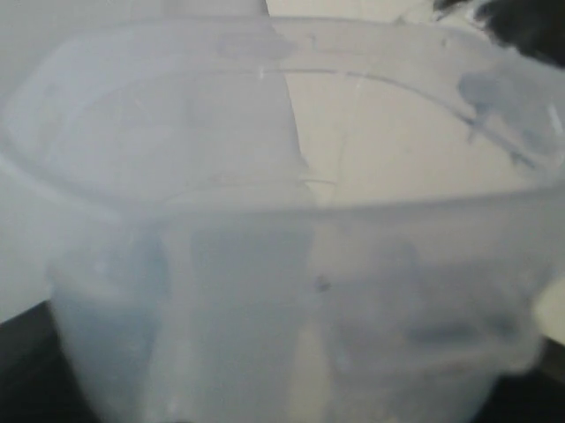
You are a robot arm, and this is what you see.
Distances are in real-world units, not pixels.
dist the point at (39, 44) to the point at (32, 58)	1.8 centimeters
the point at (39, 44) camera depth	42.8 centimeters
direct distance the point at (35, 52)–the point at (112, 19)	8.3 centimeters
